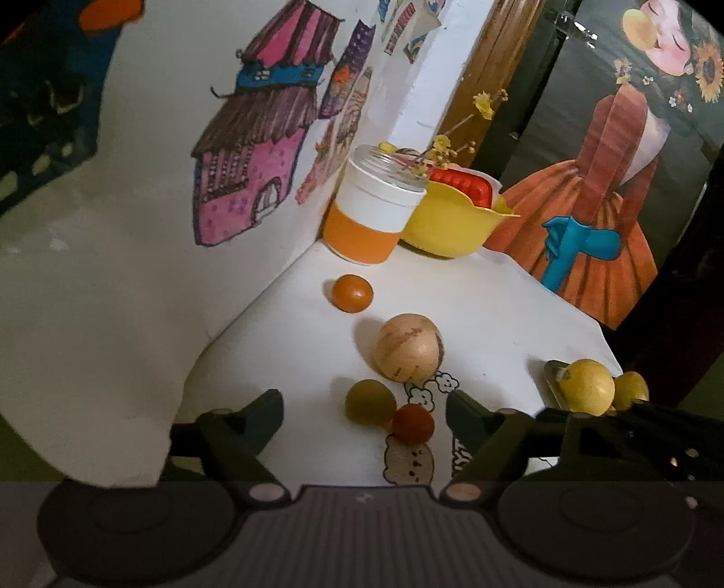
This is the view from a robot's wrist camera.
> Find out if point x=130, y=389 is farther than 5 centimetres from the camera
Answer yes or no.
Yes.
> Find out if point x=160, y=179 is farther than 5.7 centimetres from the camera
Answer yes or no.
Yes.
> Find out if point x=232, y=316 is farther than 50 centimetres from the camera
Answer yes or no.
No.
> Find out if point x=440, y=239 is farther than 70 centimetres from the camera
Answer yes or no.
No.
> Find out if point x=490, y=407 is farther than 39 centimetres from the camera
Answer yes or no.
No.
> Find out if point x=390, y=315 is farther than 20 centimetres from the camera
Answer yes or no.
Yes.
